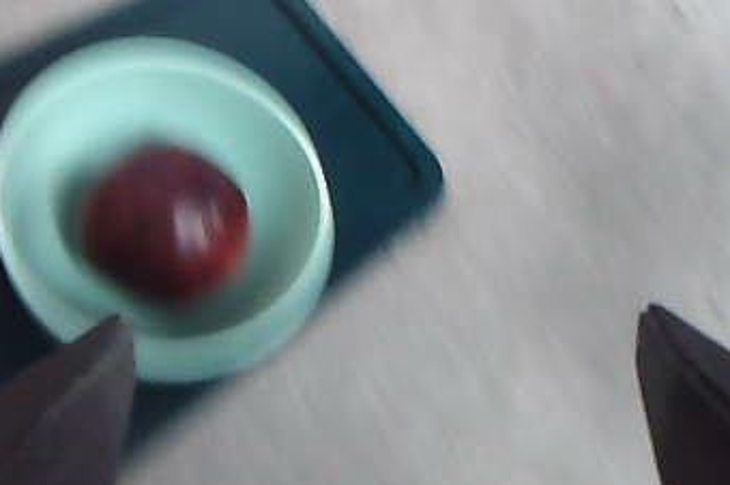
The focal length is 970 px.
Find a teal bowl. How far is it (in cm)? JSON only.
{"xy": [123, 93], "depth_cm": 38.8}
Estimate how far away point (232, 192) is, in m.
0.375
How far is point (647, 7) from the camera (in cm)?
61.4
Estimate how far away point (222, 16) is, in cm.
47.5
